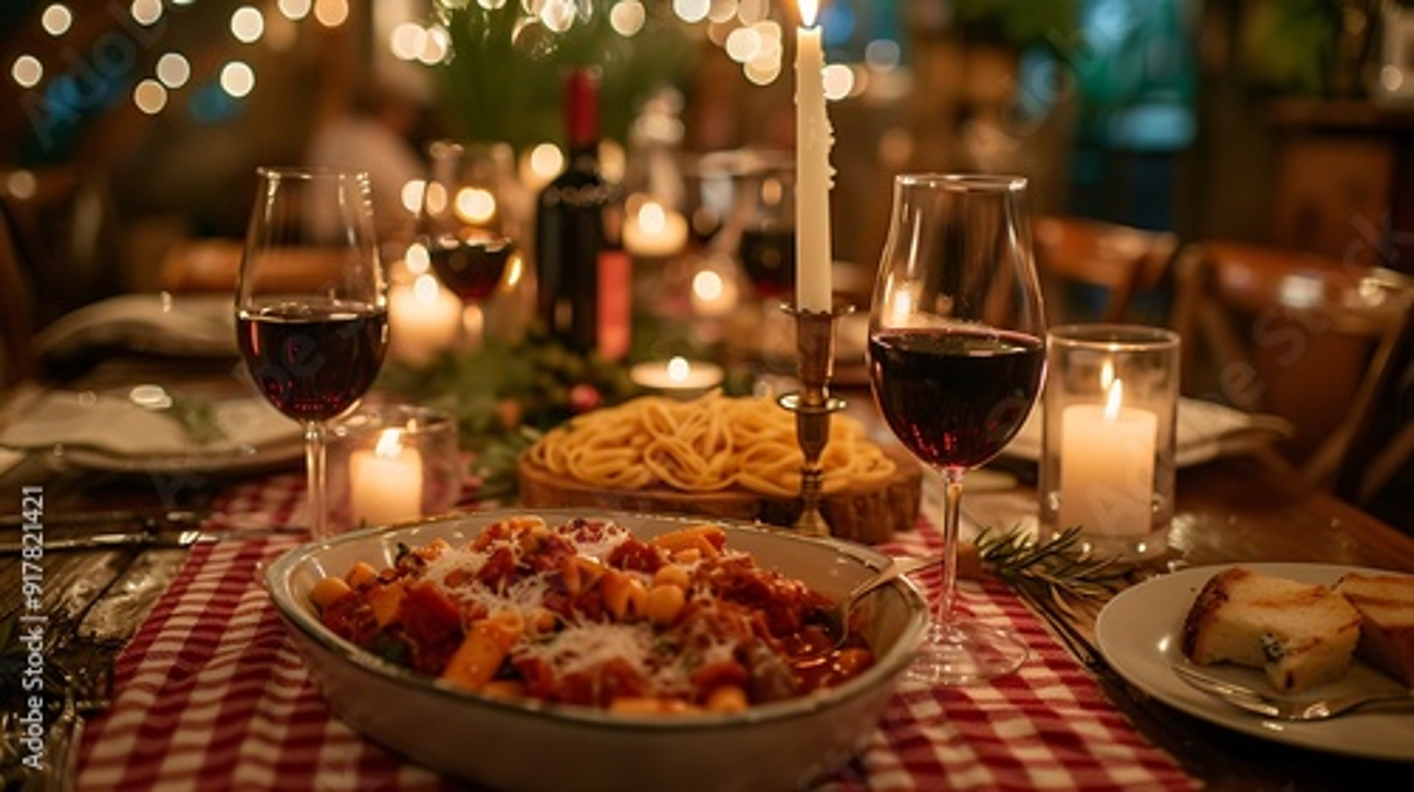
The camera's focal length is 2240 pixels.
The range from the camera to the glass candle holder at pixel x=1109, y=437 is 1178 mm.
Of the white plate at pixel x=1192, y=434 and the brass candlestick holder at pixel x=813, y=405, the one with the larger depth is the white plate.
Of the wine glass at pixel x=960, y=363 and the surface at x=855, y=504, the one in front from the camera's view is the wine glass at pixel x=960, y=363.
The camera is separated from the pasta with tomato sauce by 924 mm.
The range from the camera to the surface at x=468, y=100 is 1830 mm.
